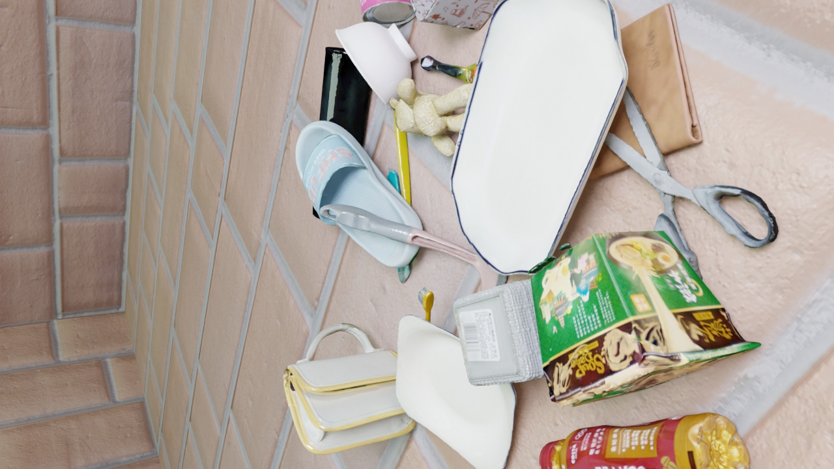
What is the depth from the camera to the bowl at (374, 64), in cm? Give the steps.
Opposite edges: (336, 29), (388, 103)
Real size across the view ≈ 11.1 cm
Apparent size = √((388 - 336)² + (103 - 29)²) = 90 px
Focal length ≈ 600 px
Depth = focal length · real size / apparent size = 600 · 11.1 / 90 = 74.0 cm
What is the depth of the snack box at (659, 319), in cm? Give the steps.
Opposite edges: (559, 403), (757, 342)
Real size across the view ≈ 15.5 cm
Apparent size = √((757 - 559)² + (403 - 342)²) = 207 px
Depth = focal length · real size / apparent size = 600 · 15.5 / 207 = 44.9 cm
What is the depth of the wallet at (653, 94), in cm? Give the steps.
Opposite edges: (664, 4), (663, 153)
Real size across the view ≈ 12.2 cm
Apparent size = √((664 - 663)² + (153 - 4)²) = 149 px
Depth = focal length · real size / apparent size = 600 · 12.2 / 149 = 49.1 cm
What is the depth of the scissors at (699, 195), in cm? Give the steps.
Opposite edges: (626, 87), (772, 241)
Real size across the view ≈ 16.1 cm
Apparent size = √((772 - 626)² + (241 - 87)²) = 212 px
Depth = focal length · real size / apparent size = 600 · 16.1 / 212 = 45.6 cm
